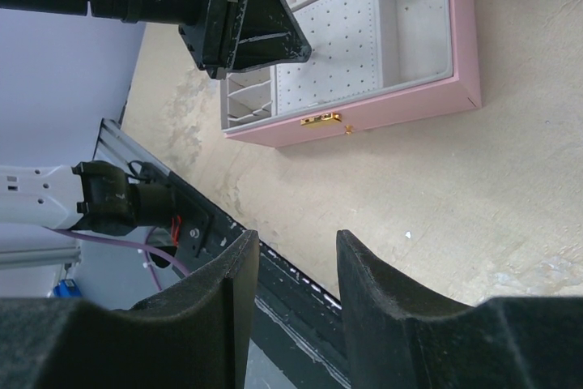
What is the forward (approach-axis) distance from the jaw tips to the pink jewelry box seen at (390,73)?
around 0.16 metres

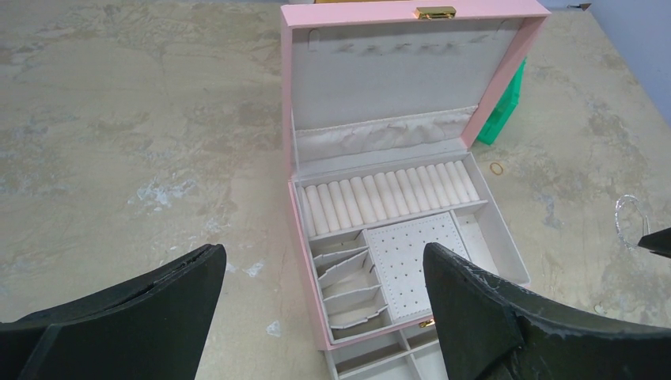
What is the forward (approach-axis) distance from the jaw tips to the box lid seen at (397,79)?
around 0.21 metres

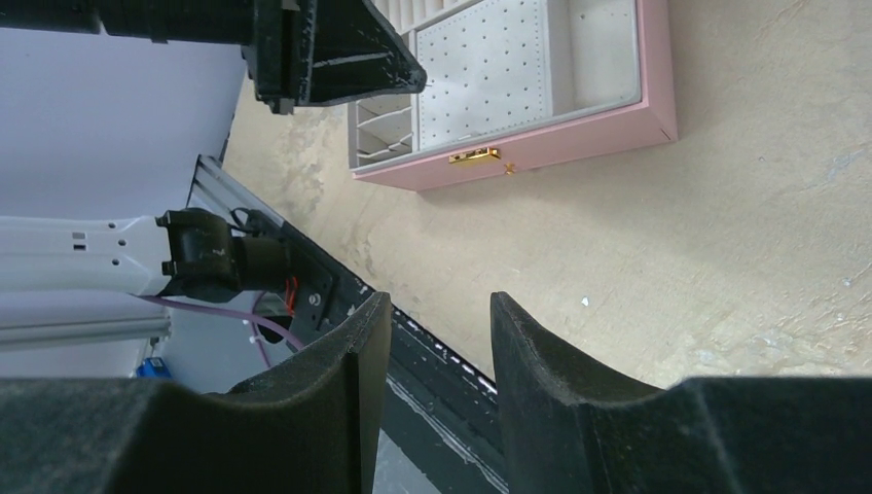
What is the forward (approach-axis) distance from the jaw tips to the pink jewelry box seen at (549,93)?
around 0.16 metres

